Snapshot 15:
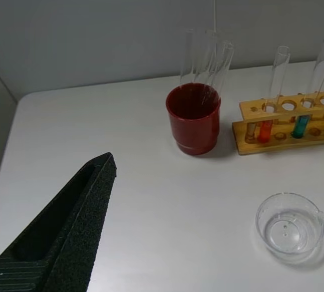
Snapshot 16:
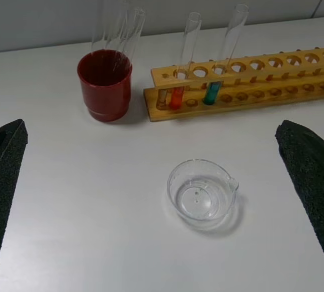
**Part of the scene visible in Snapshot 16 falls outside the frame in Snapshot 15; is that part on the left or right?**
Right.

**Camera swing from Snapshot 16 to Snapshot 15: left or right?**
Left.

